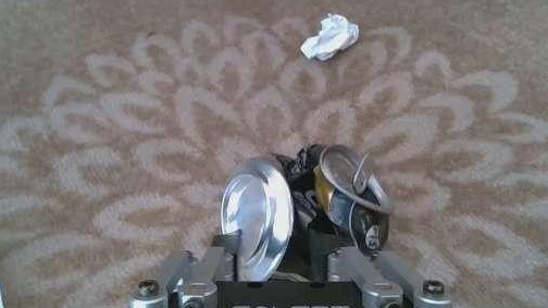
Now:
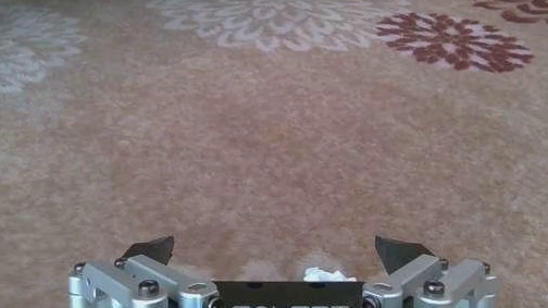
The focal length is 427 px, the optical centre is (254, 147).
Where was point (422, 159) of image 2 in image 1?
out of view
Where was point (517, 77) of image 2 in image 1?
out of view
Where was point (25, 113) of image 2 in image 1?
out of view
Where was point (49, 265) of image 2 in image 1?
[150, 11]
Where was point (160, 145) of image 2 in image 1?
out of view
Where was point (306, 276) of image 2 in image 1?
[324, 23]
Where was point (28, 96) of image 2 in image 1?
out of view
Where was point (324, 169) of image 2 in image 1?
out of view
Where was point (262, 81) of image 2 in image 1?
out of view
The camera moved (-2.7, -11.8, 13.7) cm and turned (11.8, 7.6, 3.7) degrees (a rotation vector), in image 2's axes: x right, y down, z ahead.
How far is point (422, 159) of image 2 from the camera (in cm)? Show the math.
In image 1: out of view, so can't triangulate
Depth by eye ≈ 39.1 cm
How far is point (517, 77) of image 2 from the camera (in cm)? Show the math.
In image 1: out of view, so can't triangulate
Depth by eye ≈ 53.0 cm
